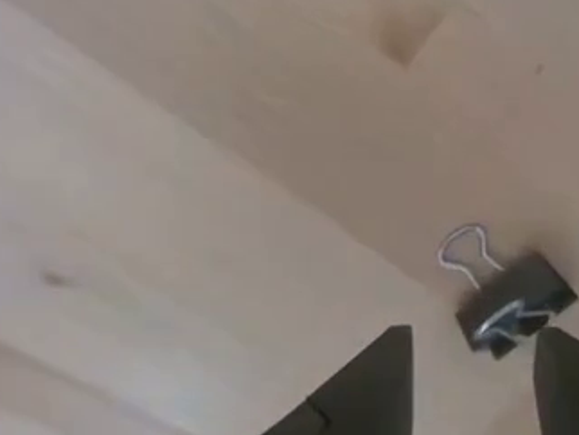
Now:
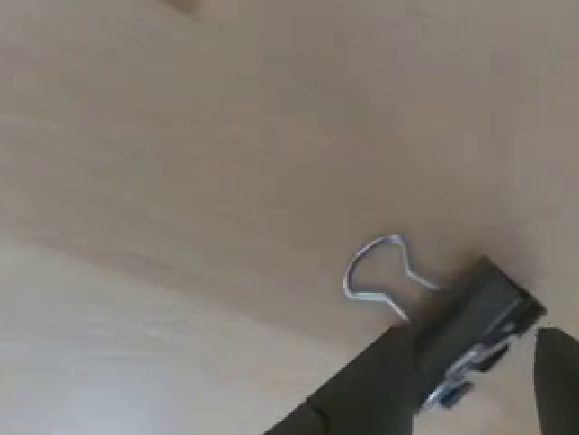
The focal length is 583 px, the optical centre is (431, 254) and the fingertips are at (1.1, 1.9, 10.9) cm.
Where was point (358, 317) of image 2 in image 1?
[443, 278]
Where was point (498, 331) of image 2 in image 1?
[542, 307]
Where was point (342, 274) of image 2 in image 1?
[440, 246]
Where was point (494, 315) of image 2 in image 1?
[541, 294]
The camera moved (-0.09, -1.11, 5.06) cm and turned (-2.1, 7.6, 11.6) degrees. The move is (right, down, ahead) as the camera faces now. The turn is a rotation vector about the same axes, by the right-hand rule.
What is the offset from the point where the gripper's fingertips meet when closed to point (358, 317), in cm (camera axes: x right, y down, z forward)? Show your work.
Match in image 1: (443, 278)
Lens distortion: small
Corrected for the turn = (443, 278) rotated by (2.1, -7.6, -11.6) degrees = (368, 262)
Shift in y = 262 - 317 = -55 px
Pixels from centre = 262 - 254 = 8 px
Depth = (focal length * move down - pixels from centre * move ahead) / shift = (583 * (-1.11) - 8 * 5.06) / (-55) = (-647.13 - 40.48) / (-55) = -687.61 / (-55) = 12.5 cm
Right of the camera = (x - centre x) * depth / focal length = (358 - 431) * 12.5 / 583 = -1.6 cm
Down from the camera = (y - centre y) * depth / focal length = (317 - 254) * 12.5 / 583 = 1.4 cm
Offset = (right, down, depth) - fingertips = (-1.6, 1.4, 12.5) - (1.1, 1.9, 10.9) = (-2.7, -0.5, 1.6) cm
Between the fingers? no
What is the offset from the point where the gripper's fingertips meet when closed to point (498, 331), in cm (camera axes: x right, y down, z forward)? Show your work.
Match in image 1: (542, 307)
Lens distortion: small
Corrected for the turn = (542, 307) rotated by (2.1, -7.6, -11.6) degrees = (470, 270)
Shift in y = 270 - 331 = -61 px
Pixels from centre = 270 - 254 = 16 px
Depth = (focal length * move down - pixels from centre * move ahead) / shift = (583 * (-1.11) - 16 * 5.06) / (-61) = (-647.13 - 80.96) / (-61) = -728.09 / (-61) = 11.9 cm
Right of the camera = (x - centre x) * depth / focal length = (498 - 431) * 11.9 / 583 = 1.4 cm
Down from the camera = (y - centre y) * depth / focal length = (331 - 254) * 11.9 / 583 = 1.6 cm
Offset = (right, down, depth) - fingertips = (1.4, 1.6, 11.9) - (1.1, 1.9, 10.9) = (0.3, -0.3, 1.0) cm
Between the fingers? maybe
